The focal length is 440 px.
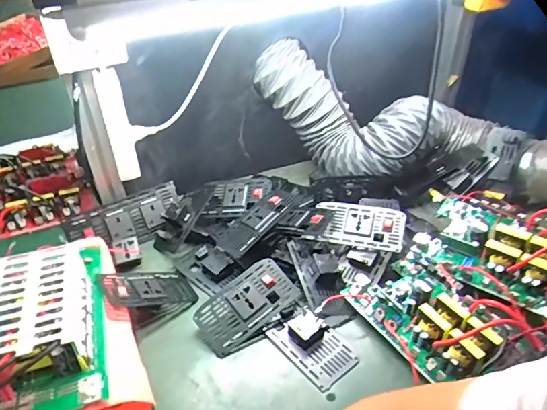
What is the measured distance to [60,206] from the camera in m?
0.77

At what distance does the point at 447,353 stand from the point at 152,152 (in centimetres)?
56.4

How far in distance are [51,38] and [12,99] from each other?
97.6 cm

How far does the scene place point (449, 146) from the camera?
0.79 meters

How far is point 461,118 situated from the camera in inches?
30.19

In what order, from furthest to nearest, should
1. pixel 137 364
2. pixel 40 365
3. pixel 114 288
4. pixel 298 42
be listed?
pixel 298 42 → pixel 114 288 → pixel 137 364 → pixel 40 365

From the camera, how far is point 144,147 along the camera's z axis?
2.525 ft

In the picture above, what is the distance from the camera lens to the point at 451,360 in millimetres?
506

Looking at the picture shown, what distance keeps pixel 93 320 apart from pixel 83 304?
0.02 m

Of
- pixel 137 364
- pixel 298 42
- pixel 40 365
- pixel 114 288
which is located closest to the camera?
pixel 40 365

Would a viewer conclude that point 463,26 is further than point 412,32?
Yes

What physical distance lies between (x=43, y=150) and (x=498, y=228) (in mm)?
850

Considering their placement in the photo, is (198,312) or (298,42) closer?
(198,312)

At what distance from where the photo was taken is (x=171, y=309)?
604mm

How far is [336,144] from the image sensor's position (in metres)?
0.78

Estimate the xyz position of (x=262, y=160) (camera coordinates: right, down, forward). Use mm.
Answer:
(-22, -89, 886)

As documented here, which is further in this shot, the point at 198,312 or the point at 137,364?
the point at 198,312

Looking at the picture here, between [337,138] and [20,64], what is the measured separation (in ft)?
3.45

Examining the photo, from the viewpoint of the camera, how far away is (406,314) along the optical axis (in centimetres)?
57.4

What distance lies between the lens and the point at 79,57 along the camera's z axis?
1.770 feet

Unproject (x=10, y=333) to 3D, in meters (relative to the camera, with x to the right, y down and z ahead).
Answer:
(-0.278, 0.136, 0.453)

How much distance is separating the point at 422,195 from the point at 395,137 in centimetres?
12.2

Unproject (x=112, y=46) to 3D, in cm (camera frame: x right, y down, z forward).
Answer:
(-20.3, -20.0, 54.6)
